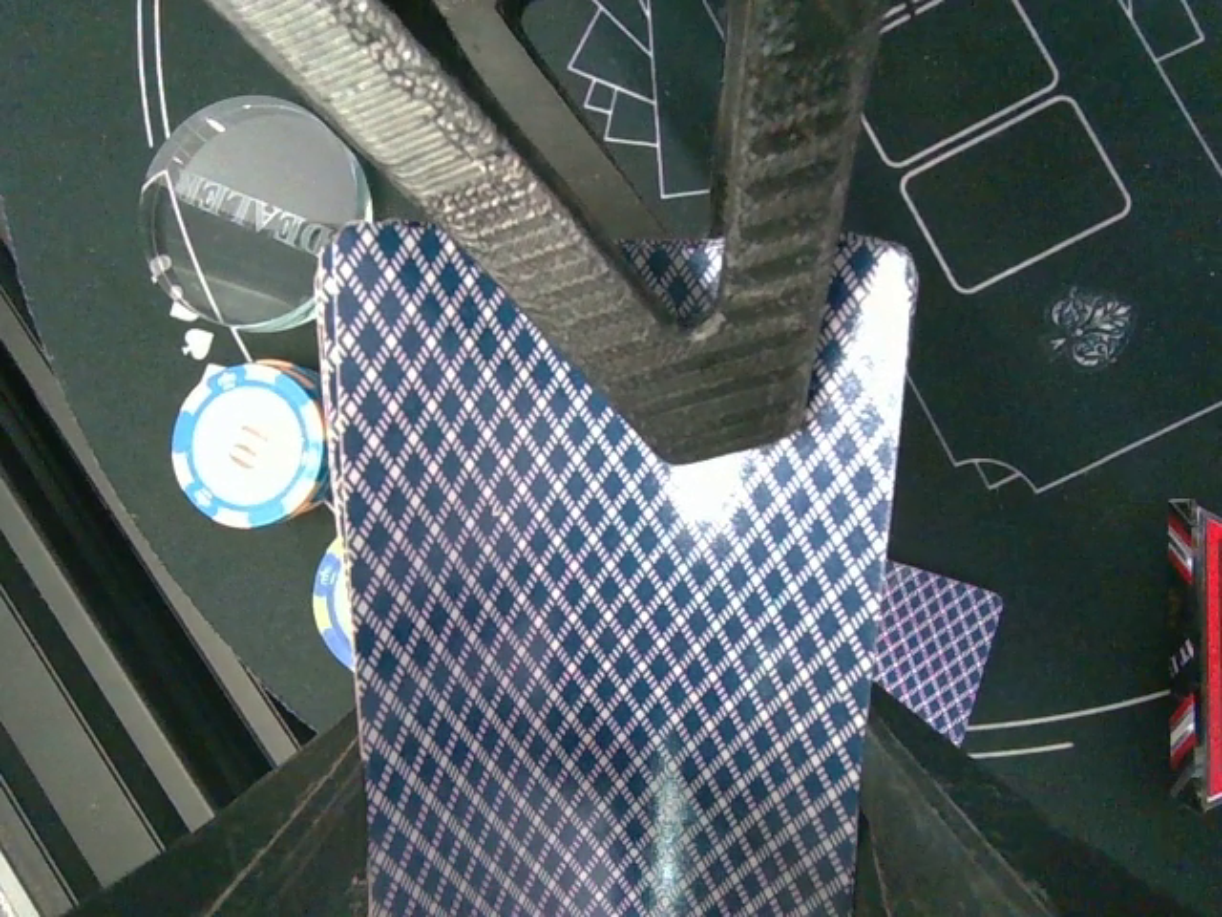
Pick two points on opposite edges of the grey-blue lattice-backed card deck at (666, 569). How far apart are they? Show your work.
Physical size ≈ 5.3 cm
Edges: (350, 569), (881, 569)
Size in pixels = 881 - 350 = 531 px
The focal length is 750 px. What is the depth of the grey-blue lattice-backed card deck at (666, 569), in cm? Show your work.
Depth = focal length * physical size / size in pixels = 750 * 5.3 / 531 = 7.5 cm
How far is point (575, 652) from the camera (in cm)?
7.8
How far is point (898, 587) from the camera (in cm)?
17.8
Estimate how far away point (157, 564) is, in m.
0.22
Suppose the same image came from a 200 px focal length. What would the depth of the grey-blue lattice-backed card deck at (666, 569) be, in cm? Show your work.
Depth = focal length * physical size / size in pixels = 200 * 5.3 / 531 = 2.0 cm
